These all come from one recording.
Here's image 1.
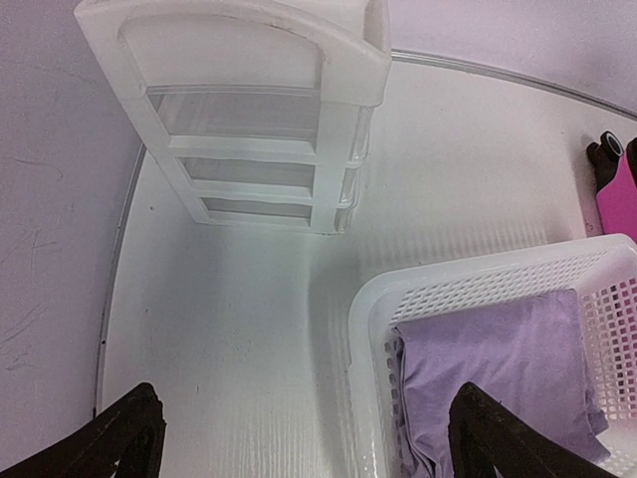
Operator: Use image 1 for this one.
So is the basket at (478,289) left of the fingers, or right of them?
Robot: Right.
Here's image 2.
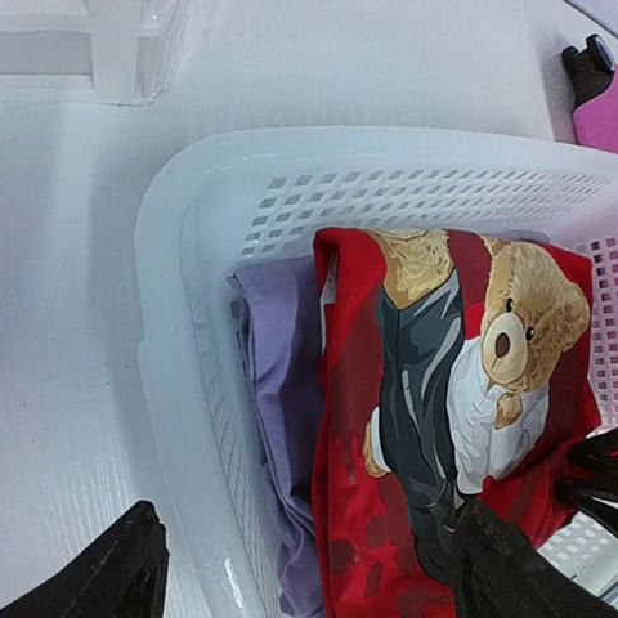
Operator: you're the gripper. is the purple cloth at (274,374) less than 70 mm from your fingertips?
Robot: Nope.
